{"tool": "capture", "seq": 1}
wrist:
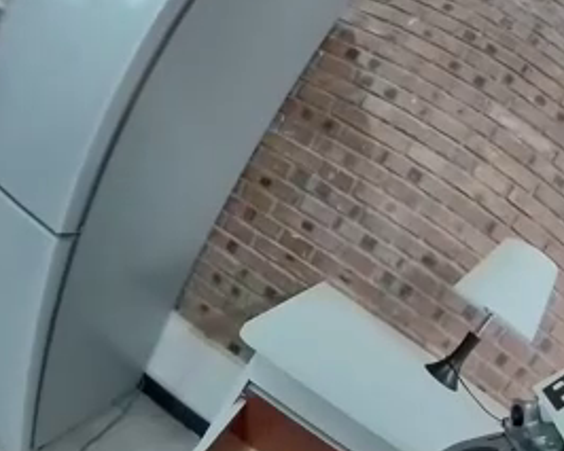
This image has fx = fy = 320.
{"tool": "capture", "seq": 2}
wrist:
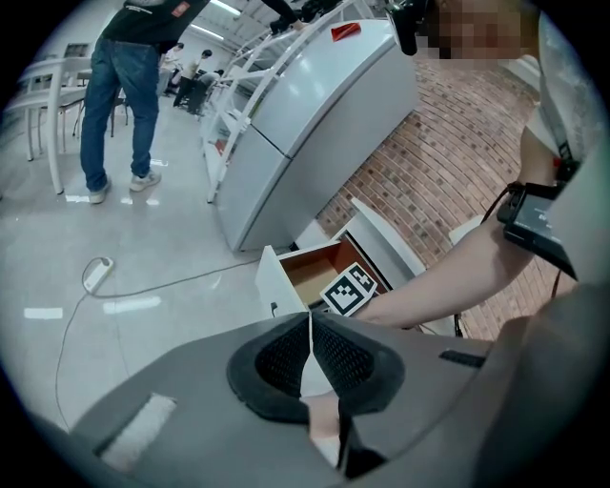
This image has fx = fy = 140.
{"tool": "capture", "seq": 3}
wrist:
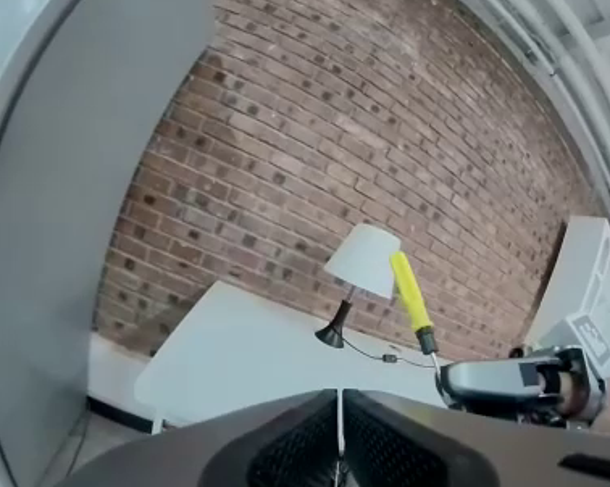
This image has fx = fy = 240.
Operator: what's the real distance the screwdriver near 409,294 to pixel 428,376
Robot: about 73.0 cm
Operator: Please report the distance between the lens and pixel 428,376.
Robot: about 69.7 cm
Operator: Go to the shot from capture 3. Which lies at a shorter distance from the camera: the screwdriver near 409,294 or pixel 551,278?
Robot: the screwdriver near 409,294
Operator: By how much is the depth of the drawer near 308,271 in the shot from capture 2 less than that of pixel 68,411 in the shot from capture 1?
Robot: 20.6 cm
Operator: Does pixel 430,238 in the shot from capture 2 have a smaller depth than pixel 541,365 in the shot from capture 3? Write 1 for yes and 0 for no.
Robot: 0
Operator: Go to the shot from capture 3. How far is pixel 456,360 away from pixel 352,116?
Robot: about 127.5 cm
